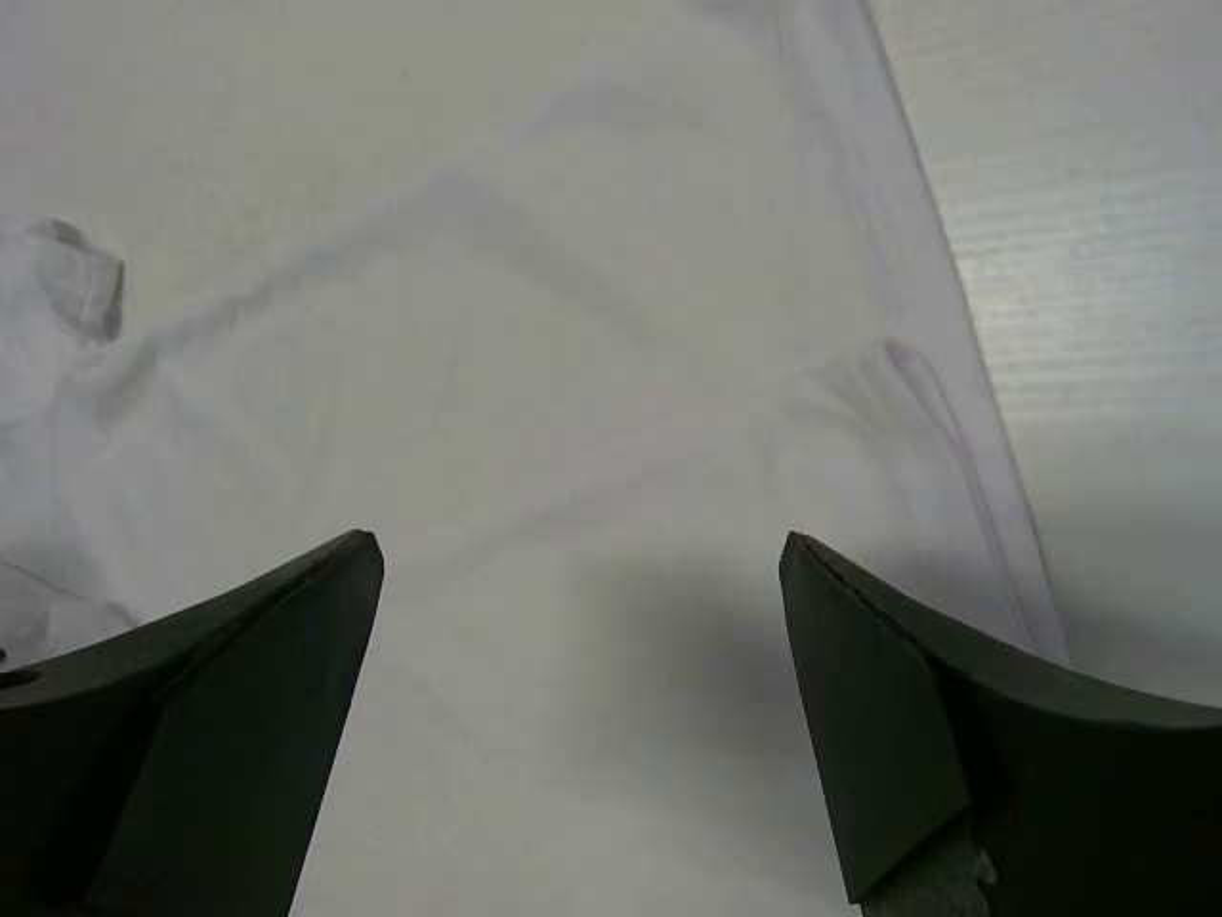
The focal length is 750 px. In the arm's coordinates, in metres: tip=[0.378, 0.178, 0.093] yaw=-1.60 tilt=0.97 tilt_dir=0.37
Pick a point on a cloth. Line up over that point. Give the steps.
Cloth: at (625, 348)
Spot straight below the gripper: (724, 523)
Gap right in the picture ≈ -0.032 m
Gap up in the picture ≈ 0.053 m
Picture right, in the arm's axes = (cos(yaw), sin(yaw)) = (cos(-1.60), sin(-1.60)) = (-0.029, -1.000)
Picture up, in the arm's axes = (-sin(yaw), cos(yaw)) = (1.000, -0.029)
Move = gap right × picture right + gap up × picture up = -0.032 × (-0.029, -1.000) + 0.053 × (1.000, -0.029) = (0.054, 0.030) m
New position = tip + move = (0.378, 0.178) + (0.054, 0.030) = (0.432, 0.208) m
Distance to move = √(0.054² + 0.030²) = 0.062 m
Lined up to begin with (within 0.02 m)? 0.062 ≥ 0.02, so no
